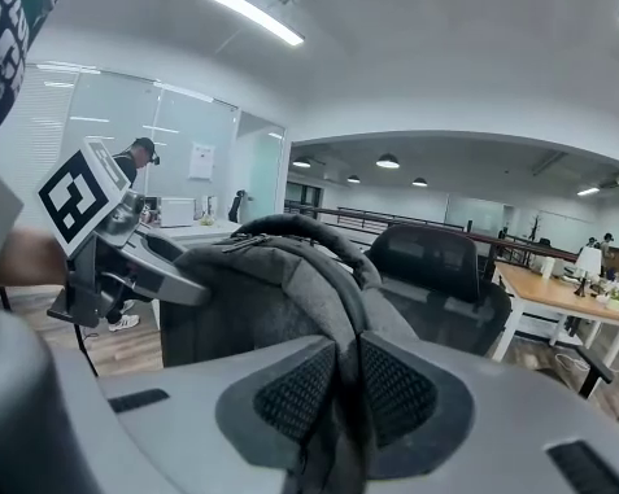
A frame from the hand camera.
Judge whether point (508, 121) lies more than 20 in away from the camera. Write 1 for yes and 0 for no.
1
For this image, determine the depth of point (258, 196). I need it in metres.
The depth is 3.996 m.
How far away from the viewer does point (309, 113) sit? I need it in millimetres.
Maybe 3172 mm.
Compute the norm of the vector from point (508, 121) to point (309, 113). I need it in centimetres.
About 309.4 cm.
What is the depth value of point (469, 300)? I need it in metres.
Roughly 0.392 m.
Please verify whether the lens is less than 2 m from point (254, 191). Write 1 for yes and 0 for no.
0
